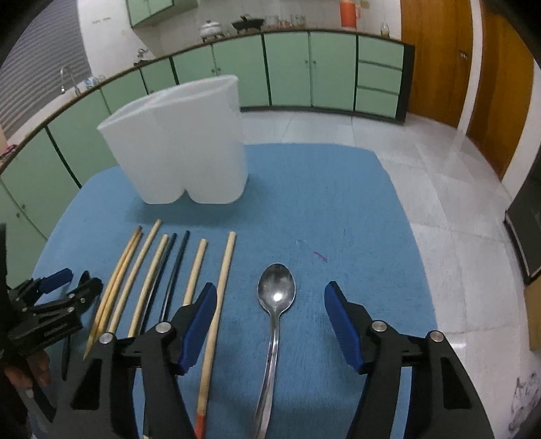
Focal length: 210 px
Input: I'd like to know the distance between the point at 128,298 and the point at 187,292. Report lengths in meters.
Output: About 0.069 meters.
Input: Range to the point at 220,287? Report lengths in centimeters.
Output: 15.7 centimeters.
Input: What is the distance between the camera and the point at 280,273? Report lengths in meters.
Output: 0.157 meters from the camera.
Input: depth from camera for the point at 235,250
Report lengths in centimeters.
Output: The point at 235,250 sits about 18.3 centimeters away.
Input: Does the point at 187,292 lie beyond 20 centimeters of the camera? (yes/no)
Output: no
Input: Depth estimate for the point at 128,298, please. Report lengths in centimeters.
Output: Roughly 15.6 centimeters from the viewpoint.
